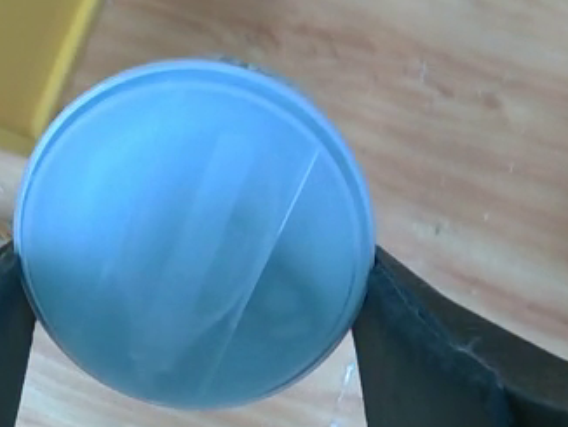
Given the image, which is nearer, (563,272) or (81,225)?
(81,225)

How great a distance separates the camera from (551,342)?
0.43m

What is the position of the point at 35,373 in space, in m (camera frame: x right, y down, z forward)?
(-0.159, 0.102, 0.427)

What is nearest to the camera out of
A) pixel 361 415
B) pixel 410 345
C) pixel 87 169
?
pixel 410 345

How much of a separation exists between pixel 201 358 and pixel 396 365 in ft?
0.12

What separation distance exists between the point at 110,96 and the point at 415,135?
0.34 m

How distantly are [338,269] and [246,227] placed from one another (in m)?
0.02

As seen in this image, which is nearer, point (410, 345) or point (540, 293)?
point (410, 345)

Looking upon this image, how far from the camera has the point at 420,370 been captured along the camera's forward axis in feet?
0.31

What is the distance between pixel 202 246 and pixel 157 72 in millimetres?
32

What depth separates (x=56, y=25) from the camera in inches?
15.55

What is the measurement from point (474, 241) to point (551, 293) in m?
0.06

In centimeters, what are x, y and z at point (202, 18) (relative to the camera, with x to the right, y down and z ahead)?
(-5.3, -12.8, 43.5)

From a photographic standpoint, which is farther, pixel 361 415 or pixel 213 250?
pixel 361 415

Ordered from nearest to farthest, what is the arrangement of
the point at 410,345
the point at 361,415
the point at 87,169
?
the point at 410,345 < the point at 87,169 < the point at 361,415

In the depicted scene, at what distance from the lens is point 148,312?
0.13m

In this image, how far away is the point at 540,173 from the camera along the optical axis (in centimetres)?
43.4

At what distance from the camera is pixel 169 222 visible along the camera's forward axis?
12.2 centimetres

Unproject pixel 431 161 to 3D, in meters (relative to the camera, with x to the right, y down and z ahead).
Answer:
(0.092, -0.033, 0.433)

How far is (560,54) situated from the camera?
0.44 m

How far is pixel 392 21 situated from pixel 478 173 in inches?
4.34

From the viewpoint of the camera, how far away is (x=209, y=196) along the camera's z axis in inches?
4.76

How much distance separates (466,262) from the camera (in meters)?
0.43
